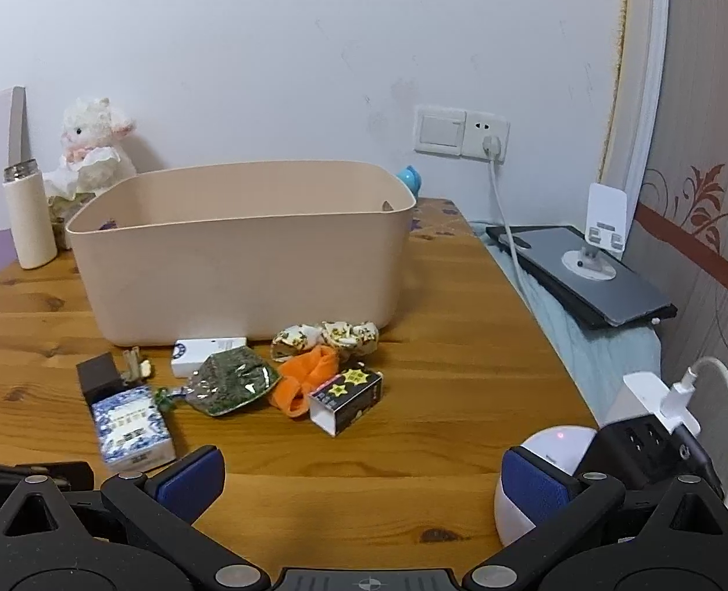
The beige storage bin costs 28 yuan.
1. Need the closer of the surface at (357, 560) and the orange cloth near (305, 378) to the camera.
the surface at (357, 560)
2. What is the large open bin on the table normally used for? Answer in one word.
Storage
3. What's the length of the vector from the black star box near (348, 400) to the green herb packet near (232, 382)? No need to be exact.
8 cm
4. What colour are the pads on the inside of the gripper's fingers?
Dark blue
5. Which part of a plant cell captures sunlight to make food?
The chloroplast
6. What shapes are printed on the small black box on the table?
Yellow stars
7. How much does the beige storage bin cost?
The beige storage bin costs 28 yuan.
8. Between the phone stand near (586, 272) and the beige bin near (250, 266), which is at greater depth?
the phone stand
